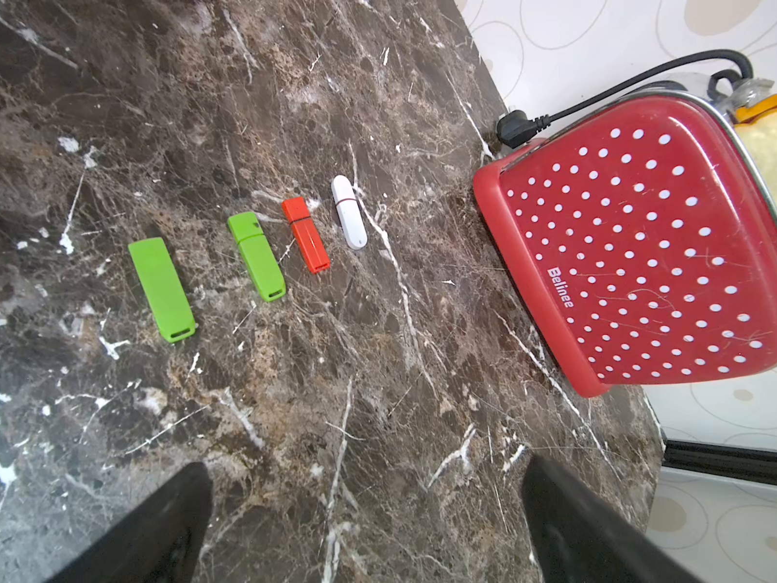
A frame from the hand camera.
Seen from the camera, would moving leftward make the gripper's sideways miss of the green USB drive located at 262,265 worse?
No.

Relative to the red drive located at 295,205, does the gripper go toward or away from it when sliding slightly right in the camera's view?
Away from.

